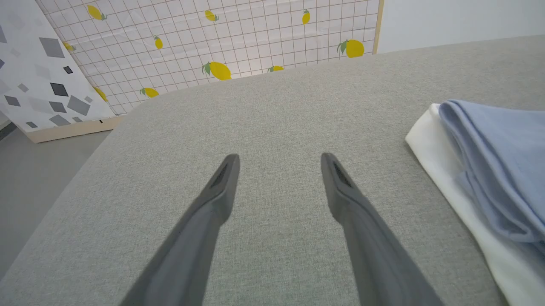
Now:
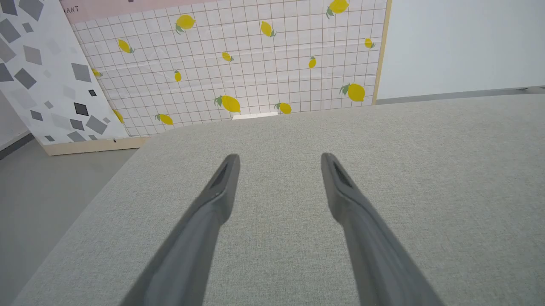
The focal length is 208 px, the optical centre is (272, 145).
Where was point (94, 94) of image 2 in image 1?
[70, 71]
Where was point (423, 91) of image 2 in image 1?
[424, 46]
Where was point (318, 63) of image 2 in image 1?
[313, 18]
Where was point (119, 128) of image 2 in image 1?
[104, 106]
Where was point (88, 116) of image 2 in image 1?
[68, 96]
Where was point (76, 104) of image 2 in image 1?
[52, 85]
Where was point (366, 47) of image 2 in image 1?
out of view
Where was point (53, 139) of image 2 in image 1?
[35, 125]
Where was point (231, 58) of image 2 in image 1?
[216, 18]
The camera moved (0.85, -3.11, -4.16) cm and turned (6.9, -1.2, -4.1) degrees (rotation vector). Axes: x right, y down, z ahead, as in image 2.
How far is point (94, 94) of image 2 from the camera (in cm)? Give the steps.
Same point in image 1: (70, 71)
Lens distortion: too large to triangulate
Estimated depth ≈ 92.9 cm
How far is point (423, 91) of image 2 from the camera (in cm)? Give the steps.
Same point in image 1: (424, 46)
Lens distortion: small
Without the rotation = (424, 46) rotated by (-6.9, 1.2, 4.1) degrees = (429, 85)
Disparity in x = 429 − 423 = 6 px, too small to triangulate
Estimated depth ≈ 114.1 cm
